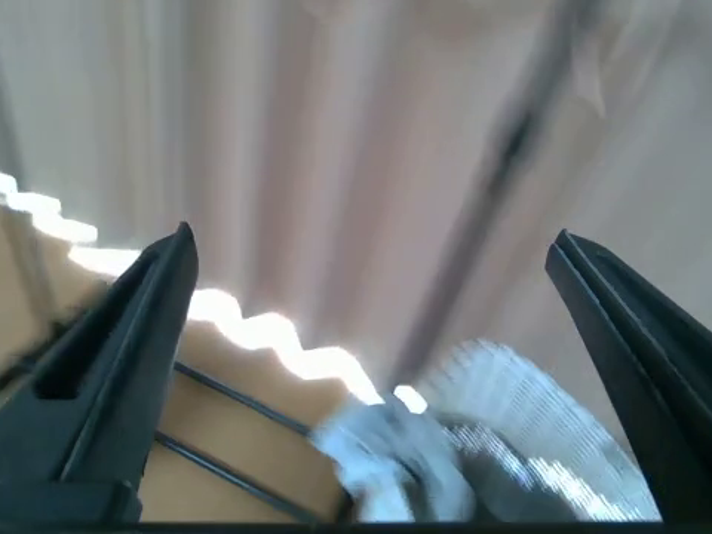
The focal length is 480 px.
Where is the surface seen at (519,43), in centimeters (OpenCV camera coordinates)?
(22.0, -29.9, 65.2)

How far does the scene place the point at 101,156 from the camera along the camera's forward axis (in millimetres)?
996

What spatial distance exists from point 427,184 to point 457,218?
3.25 inches

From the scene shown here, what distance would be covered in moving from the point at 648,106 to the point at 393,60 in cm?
35.6

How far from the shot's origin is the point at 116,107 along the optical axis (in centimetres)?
90.6

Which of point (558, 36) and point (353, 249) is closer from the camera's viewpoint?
point (558, 36)

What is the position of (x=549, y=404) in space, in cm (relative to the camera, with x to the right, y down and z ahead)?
(27.0, 19.1, 67.7)

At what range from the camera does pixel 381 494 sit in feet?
1.63

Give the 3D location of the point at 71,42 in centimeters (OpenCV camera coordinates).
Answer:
(-50.5, -40.1, 84.2)

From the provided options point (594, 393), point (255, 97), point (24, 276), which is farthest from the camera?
point (24, 276)

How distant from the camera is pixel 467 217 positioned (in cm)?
84.1

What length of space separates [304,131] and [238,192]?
21.6cm

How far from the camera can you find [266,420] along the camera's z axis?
958 millimetres

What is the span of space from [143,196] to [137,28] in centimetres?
35.6

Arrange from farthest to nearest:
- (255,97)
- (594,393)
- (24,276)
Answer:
(24,276) > (255,97) > (594,393)

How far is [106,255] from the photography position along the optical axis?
3.832ft

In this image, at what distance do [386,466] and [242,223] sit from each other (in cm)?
66.0

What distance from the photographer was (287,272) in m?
1.05

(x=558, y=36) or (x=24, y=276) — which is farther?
(x=24, y=276)

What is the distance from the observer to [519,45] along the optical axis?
65.3 cm

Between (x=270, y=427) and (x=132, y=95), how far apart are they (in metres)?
0.69

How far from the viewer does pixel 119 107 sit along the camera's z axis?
0.90 meters

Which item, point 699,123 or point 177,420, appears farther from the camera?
point 177,420
